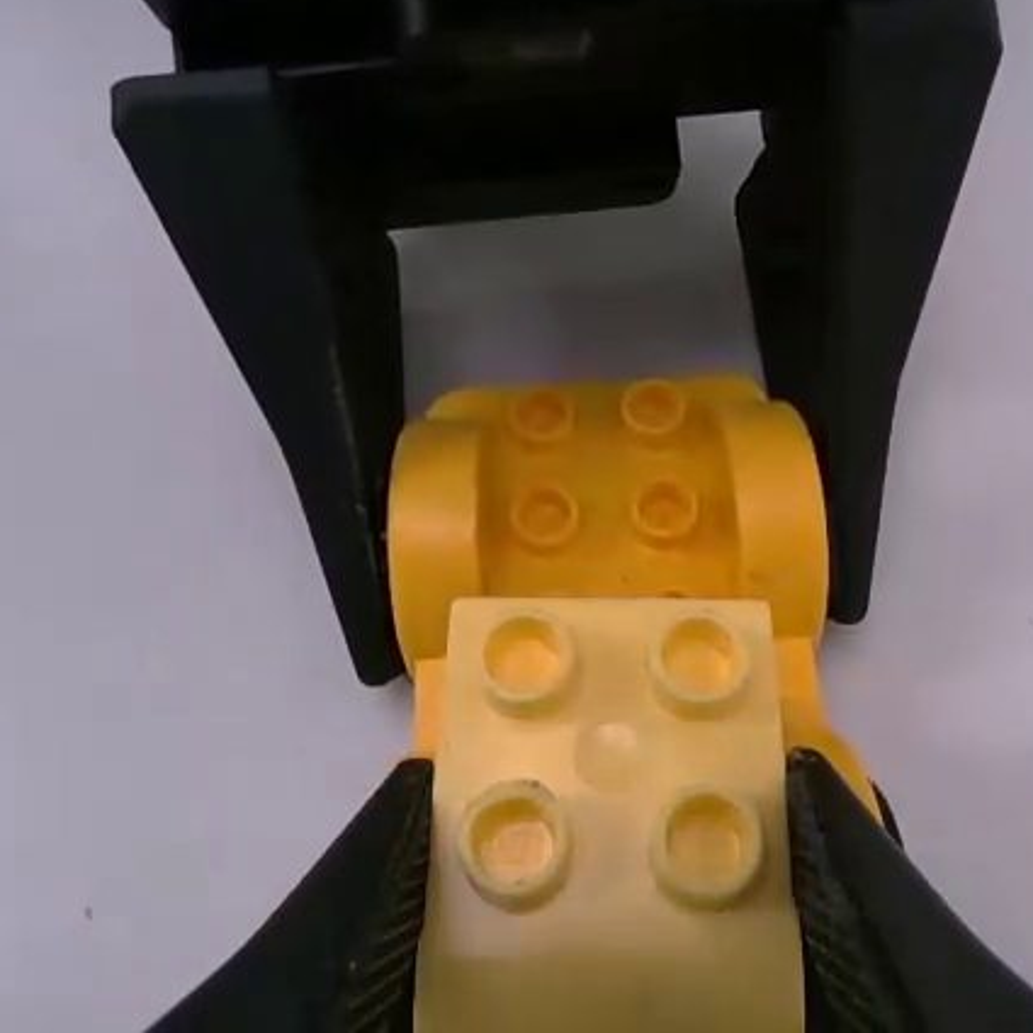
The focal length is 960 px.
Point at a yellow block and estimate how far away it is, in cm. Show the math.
Pixel: (611, 888)
Edges: (433, 815), (783, 815)
Size in the image = 783 − 433 = 350 px
True size ≈ 3.1 cm
Distance from the camera = focal length × true size / size in the image = 960 × 3.1 / 350 = 8.5 cm
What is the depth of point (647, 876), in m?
0.081
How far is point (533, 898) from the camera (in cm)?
7.0
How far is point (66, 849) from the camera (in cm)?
13.0
